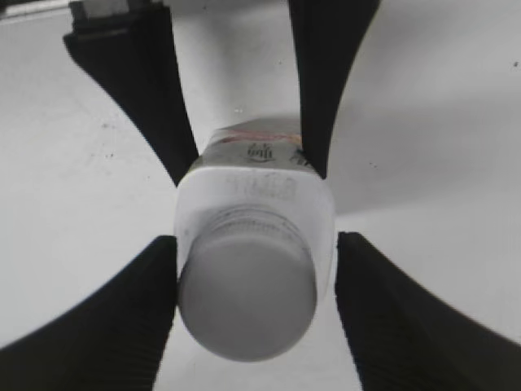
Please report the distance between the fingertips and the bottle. 18 mm
